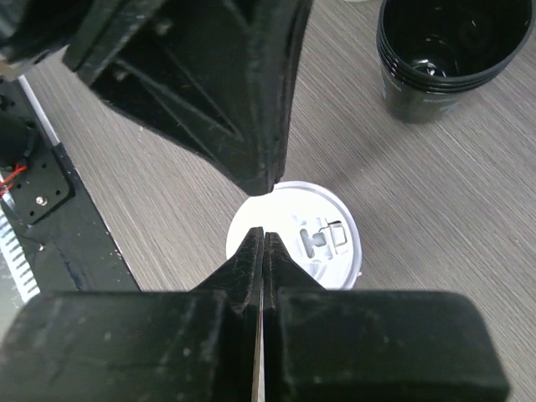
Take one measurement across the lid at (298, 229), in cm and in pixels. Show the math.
True size ≈ 8.3 cm
Endpoints: (238, 210), (361, 249)
Size in the image = √((361 - 238)² + (249 - 210)²) = 129 px
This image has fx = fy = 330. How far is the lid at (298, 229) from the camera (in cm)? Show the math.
Distance = focal length · true size / size in the image = 330 · 8.3 / 129 = 21.2 cm
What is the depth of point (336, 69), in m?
0.329
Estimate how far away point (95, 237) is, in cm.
35.8
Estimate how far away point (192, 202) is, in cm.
34.1
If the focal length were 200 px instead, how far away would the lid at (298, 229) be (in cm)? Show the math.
Distance = focal length · true size / size in the image = 200 · 8.3 / 129 = 12.9 cm
